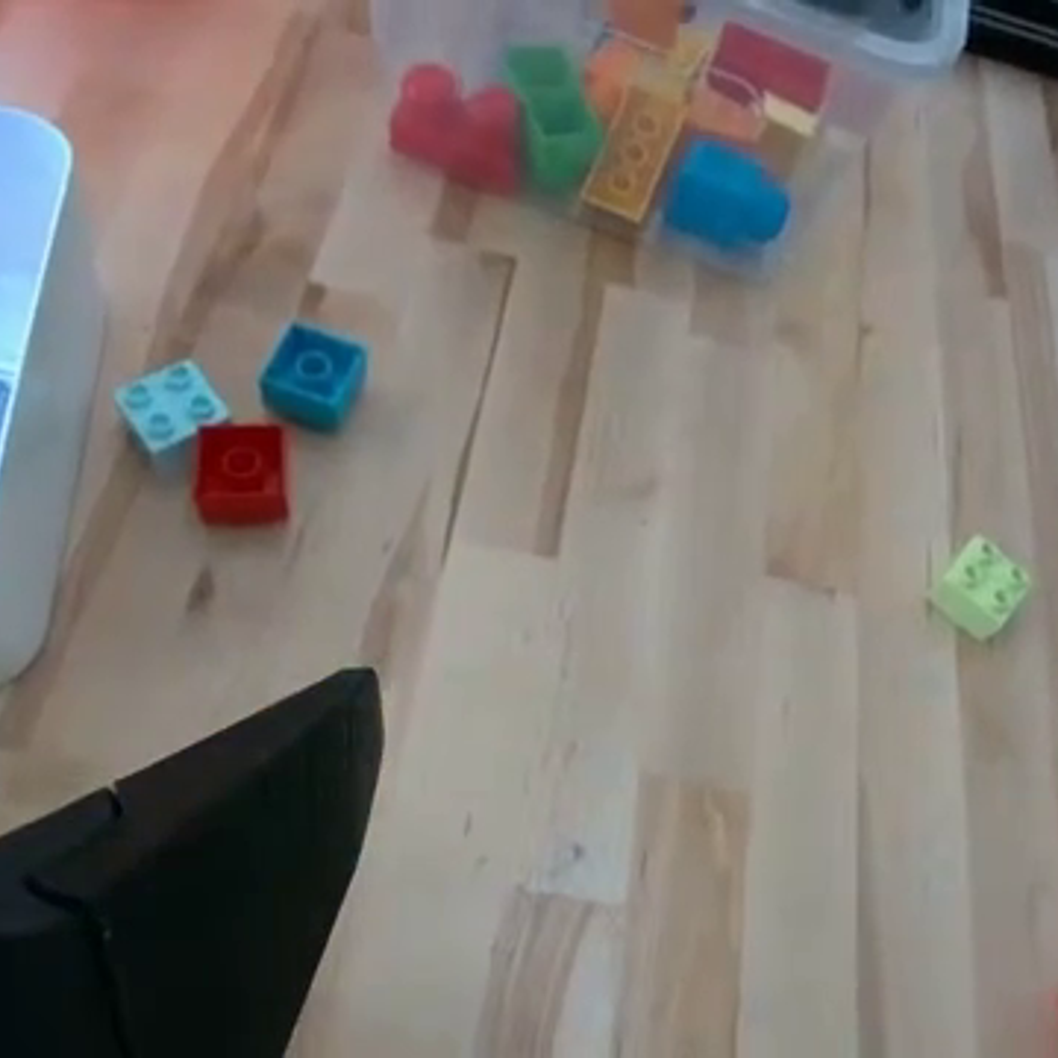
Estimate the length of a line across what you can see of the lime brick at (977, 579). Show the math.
True size ≈ 3.6 cm
Opposite edges: (949, 616), (1000, 551)
Size in the image = √((1000 - 949)² + (616 - 551)²) = 83 px
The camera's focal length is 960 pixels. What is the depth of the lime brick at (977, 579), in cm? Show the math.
Distance from the camera = focal length × true size / size in the image = 960 × 3.6 / 83 = 41.6 cm
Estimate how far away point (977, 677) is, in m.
0.41
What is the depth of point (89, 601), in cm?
33.9
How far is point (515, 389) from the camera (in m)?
0.42
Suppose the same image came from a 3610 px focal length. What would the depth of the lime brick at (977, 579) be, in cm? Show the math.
Distance from the camera = focal length × true size / size in the image = 3610 × 3.6 / 83 = 156.6 cm
